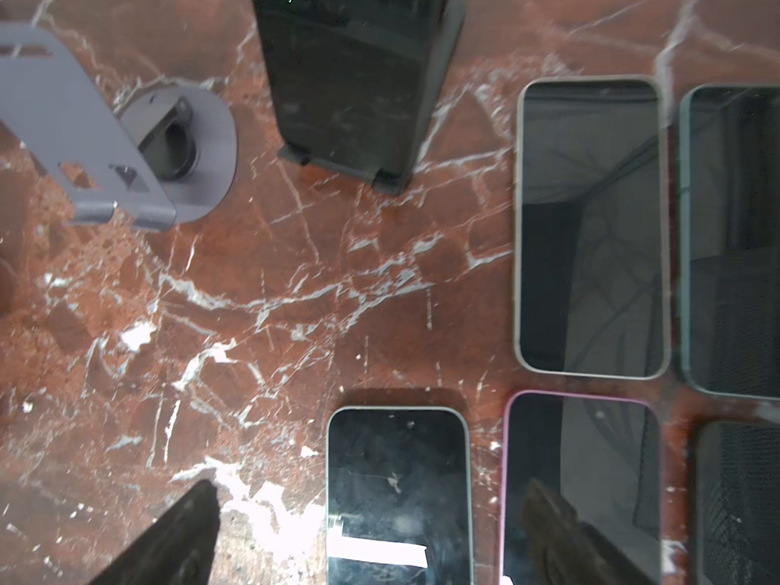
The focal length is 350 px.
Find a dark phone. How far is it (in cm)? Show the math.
Pixel: (762, 302)
Endpoints: (763, 87), (763, 397)
Size in the image = 397 - 87 = 310 px
Physical size ≈ 14.5 cm
Depth = focal length · physical size / size in the image = 350 · 14.5 / 310 = 16.4 cm
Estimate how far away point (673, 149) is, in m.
0.185
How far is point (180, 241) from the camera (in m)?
0.211
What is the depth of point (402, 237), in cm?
19.7
